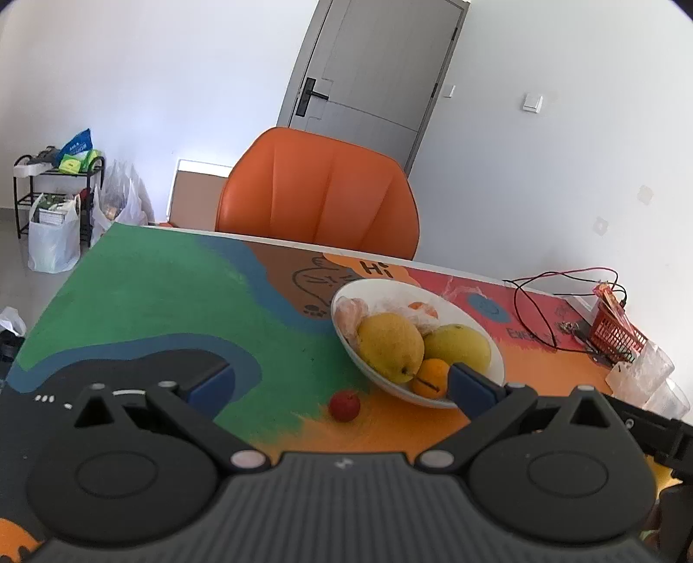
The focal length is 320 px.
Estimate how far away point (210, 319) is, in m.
0.305
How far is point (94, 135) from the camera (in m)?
1.295
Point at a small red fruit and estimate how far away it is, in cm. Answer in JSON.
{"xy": [345, 405], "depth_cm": 24.5}
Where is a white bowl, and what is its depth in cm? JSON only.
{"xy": [369, 290], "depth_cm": 38.4}
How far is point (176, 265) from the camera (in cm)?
36.5
